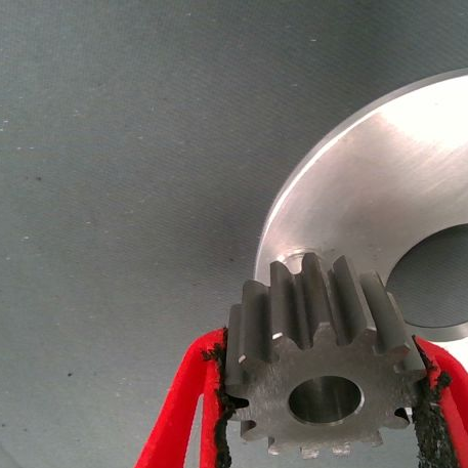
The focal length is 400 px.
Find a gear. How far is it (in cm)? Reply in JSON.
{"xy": [326, 366], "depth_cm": 7.6}
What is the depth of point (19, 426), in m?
0.176
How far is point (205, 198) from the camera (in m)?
0.119
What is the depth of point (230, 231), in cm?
12.5
